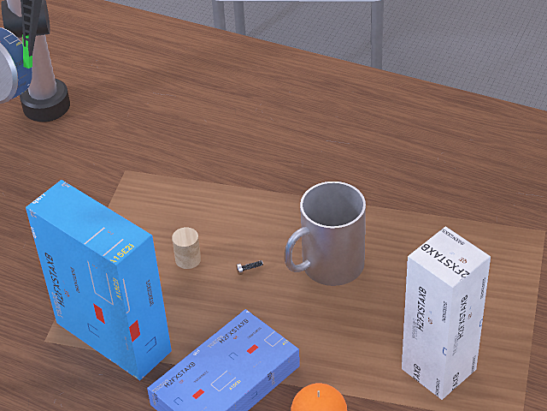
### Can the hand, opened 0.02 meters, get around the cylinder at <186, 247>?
Nope.

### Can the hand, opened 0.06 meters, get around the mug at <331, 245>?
Nope.

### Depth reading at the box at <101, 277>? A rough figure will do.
About 1.4 meters from the camera.

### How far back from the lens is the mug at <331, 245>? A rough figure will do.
Close to 1.6 meters.

